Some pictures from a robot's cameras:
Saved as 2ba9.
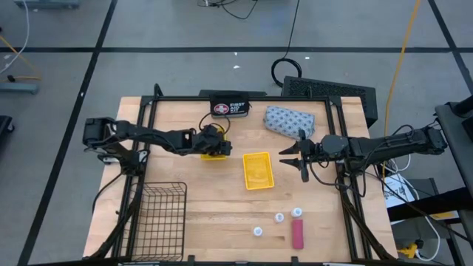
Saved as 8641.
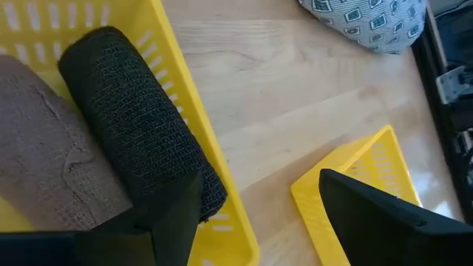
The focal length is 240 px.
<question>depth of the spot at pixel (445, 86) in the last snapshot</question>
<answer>Its depth is about 17.0 inches.</answer>
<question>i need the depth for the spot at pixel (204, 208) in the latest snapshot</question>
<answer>It's 4.1 inches away.</answer>
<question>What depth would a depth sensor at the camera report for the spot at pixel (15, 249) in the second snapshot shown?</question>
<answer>About 1.4 inches.</answer>
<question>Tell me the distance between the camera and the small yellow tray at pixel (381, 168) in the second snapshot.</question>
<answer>The small yellow tray at pixel (381, 168) in the second snapshot sits about 9.7 inches away.</answer>
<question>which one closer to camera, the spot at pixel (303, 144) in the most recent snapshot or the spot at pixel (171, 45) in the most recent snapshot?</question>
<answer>Pretty sure it's the spot at pixel (171, 45) in the most recent snapshot.</answer>
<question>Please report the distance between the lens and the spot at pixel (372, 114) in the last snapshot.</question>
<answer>Estimated at 12.7 inches.</answer>
